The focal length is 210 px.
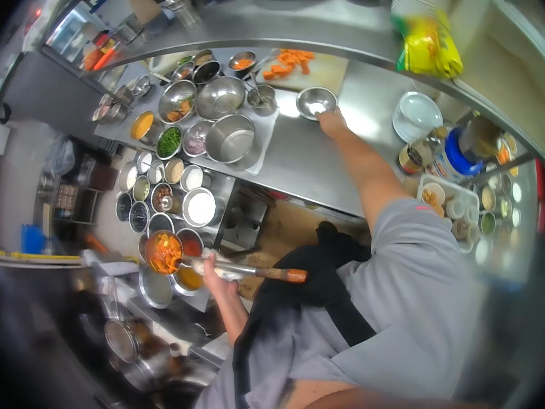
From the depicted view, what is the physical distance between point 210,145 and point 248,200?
686 mm

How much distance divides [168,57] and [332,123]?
1.156 m

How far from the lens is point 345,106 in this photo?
76.9 cm

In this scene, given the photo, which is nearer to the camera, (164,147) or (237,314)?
(237,314)

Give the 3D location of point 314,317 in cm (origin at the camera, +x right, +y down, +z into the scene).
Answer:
(5.1, 14.2, 23.2)

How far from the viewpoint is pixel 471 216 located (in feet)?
1.476

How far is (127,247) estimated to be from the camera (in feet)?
5.898

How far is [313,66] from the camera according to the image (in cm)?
79.3

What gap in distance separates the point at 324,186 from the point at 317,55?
25.10 inches

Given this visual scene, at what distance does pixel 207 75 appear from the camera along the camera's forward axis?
3.034 ft

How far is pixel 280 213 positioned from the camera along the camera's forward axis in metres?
1.554

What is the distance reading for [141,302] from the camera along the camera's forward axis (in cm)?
100.0

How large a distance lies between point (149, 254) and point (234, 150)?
1.667 ft

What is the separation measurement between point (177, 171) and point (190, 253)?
0.380 metres

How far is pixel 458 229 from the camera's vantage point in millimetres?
456

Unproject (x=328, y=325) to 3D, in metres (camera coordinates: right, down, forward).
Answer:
(0.062, 0.139, 0.204)

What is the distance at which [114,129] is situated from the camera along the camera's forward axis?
977 mm

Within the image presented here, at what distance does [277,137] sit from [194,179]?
0.391 m

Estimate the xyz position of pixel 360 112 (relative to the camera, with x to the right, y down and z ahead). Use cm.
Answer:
(35.5, -37.1, 73.9)
